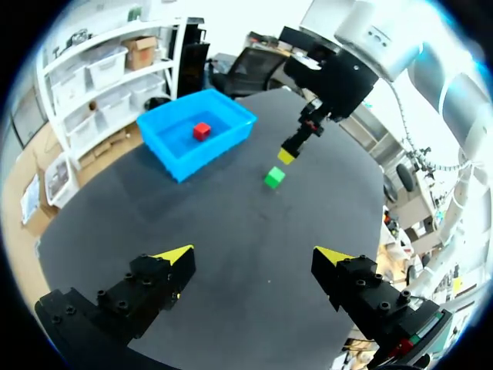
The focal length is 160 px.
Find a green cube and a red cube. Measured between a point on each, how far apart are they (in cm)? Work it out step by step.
Green cube: pixel (276, 175), depth ≈ 34.3 cm
Red cube: pixel (202, 129), depth ≈ 34.3 cm
Gap across the image ≈ 19.6 cm
Depth gap = 34.3 - 34.3 = 0.0 cm
Total distance = sqrt(gap across the image^2 + depth gap^2) = sqrt(19.6^2 + 0.0^2) = 19.6 cm
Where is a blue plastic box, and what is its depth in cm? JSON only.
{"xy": [166, 126], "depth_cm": 34.0}
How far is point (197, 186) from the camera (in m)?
0.301
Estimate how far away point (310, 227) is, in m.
0.340
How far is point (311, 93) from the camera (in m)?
1.637
